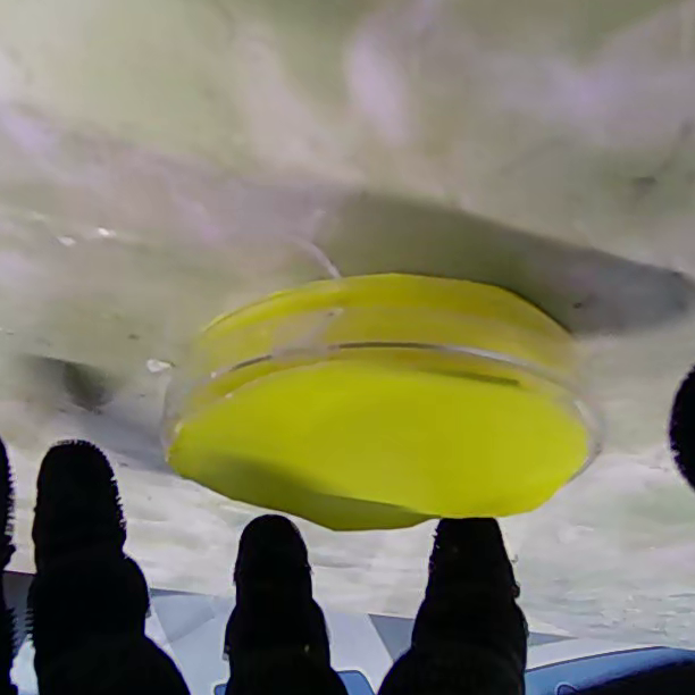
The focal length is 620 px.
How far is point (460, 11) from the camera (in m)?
0.06
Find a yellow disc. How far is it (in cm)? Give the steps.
Location: (376, 415)
Edges: (171, 422), (565, 384)
Size in the image = √((565 - 171)² + (422 - 384)²) = 396 px
Actual size ≈ 6.6 cm
Distance = focal length × actual size / size in the image = 620 × 6.6 / 396 = 10.3 cm
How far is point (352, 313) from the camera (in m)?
0.10
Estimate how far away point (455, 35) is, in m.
0.07
